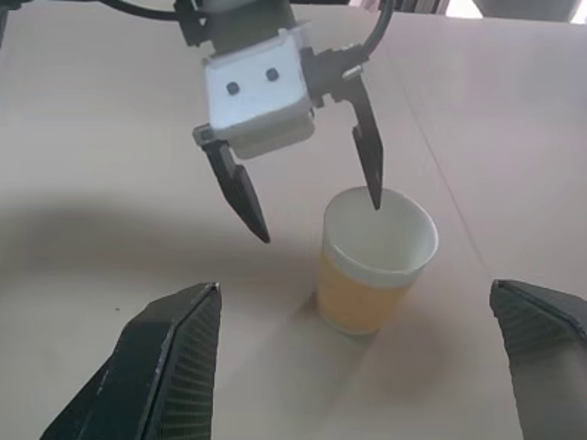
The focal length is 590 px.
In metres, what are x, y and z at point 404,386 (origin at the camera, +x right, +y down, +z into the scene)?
(0.074, 0.112, 0.384)

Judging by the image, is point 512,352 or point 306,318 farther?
point 306,318

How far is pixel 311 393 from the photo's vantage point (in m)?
0.37

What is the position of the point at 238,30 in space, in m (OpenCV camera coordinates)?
(-0.027, -0.094, 0.295)

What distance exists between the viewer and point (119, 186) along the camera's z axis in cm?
46.0

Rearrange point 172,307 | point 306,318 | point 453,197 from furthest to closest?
1. point 453,197
2. point 306,318
3. point 172,307

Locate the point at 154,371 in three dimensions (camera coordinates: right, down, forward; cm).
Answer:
(-1.7, 1.8, 7.0)

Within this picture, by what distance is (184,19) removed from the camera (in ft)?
0.99

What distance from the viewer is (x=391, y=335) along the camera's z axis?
40.9 cm

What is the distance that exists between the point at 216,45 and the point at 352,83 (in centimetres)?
7.2

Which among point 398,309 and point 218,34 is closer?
point 218,34

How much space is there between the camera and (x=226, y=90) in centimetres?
27.4

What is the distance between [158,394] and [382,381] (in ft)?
1.11

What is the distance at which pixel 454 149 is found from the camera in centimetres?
57.1

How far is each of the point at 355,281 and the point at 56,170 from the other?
26.0cm

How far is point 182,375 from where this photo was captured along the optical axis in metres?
0.07

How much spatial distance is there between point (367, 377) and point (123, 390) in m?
0.34

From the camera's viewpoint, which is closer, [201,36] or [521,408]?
[521,408]

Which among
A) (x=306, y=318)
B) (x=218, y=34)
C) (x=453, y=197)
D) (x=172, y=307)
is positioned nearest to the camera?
(x=172, y=307)

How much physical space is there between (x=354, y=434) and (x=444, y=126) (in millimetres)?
350

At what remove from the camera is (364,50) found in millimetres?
284

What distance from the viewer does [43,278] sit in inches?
15.59

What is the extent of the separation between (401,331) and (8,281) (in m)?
0.27
